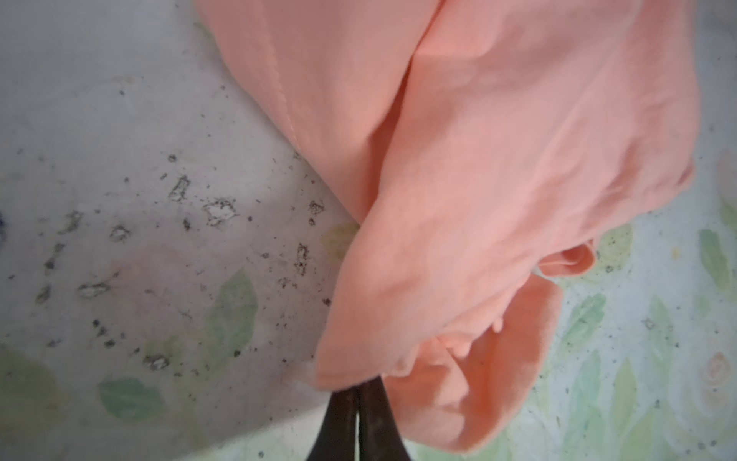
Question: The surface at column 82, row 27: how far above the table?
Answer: 0.0 centimeters

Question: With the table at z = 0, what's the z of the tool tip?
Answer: 2.0 centimeters

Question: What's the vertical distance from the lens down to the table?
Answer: 11.2 centimeters

